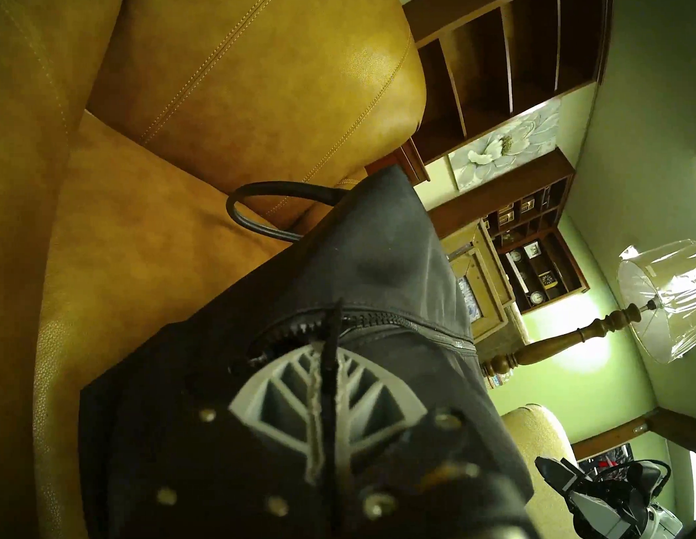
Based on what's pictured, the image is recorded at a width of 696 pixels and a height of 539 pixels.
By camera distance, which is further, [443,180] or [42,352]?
[443,180]

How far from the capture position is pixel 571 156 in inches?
131.52

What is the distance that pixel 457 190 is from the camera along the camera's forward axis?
3.338 meters

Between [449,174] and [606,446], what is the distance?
3.945 meters

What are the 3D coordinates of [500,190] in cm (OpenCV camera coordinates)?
(159.9, -82.2, 329.9)

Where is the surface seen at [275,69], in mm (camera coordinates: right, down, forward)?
(-104, -296, 444)

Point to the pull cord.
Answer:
(331, 354)

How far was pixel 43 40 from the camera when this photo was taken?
0.133 m

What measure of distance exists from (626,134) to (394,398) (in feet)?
11.207

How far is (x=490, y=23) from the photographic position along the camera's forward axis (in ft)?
4.741

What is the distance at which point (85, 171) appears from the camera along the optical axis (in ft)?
0.919

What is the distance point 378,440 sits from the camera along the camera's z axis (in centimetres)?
7.4

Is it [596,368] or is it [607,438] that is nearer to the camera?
[607,438]

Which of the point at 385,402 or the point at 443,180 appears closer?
the point at 385,402

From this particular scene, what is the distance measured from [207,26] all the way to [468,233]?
1053 mm

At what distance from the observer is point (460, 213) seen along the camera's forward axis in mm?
3449

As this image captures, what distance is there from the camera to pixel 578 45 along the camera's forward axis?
1.683 m

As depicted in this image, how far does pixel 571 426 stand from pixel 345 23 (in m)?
5.227
